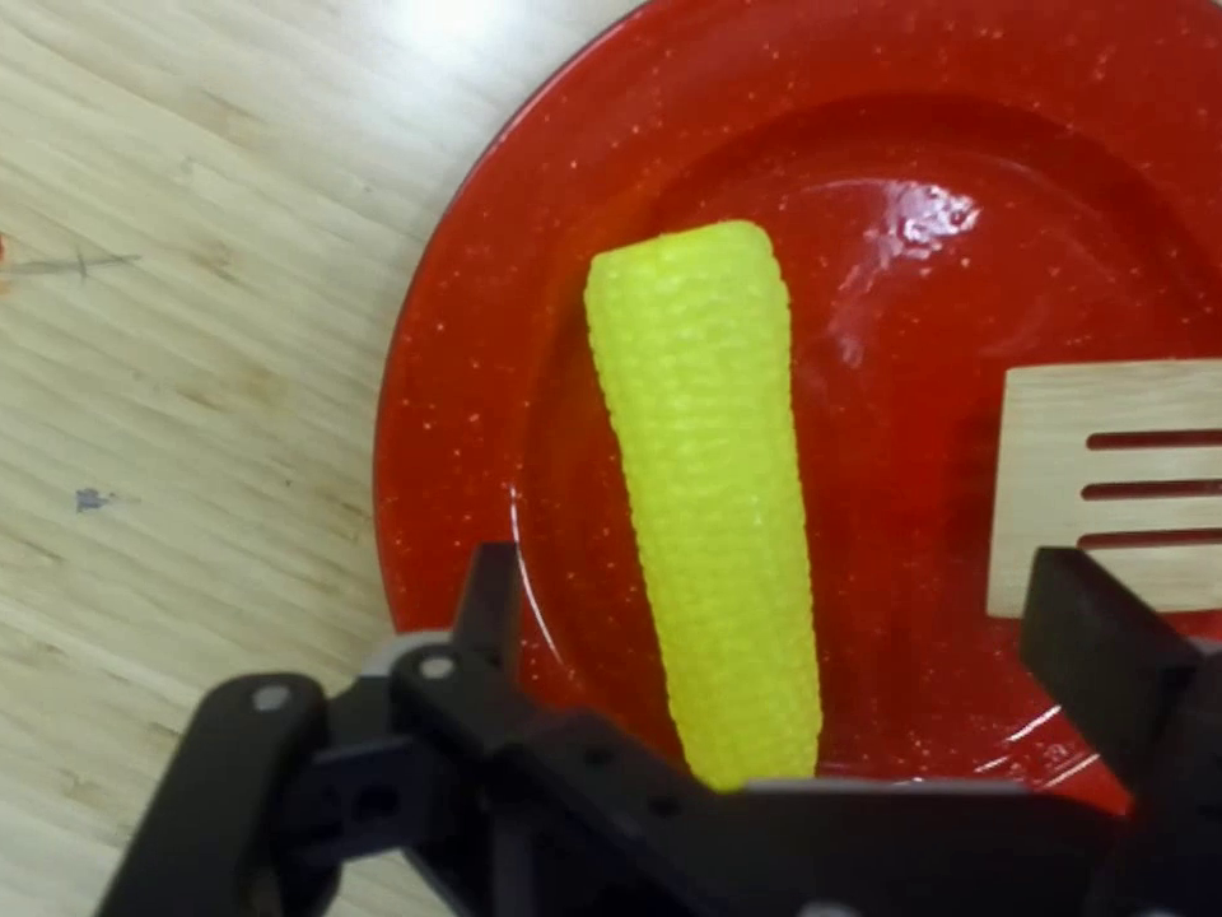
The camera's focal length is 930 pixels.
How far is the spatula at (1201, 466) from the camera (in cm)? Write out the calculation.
True size: about 6.0 cm
Edges: (1199, 360), (1206, 610)
Apparent size = sqrt((1206 - 1199)^2 + (610 - 360)^2) = 250 px
Depth = focal length * true size / apparent size = 930 * 6.0 / 250 = 22.3 cm
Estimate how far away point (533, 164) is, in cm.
21.1
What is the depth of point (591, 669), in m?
0.246
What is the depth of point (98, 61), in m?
0.222
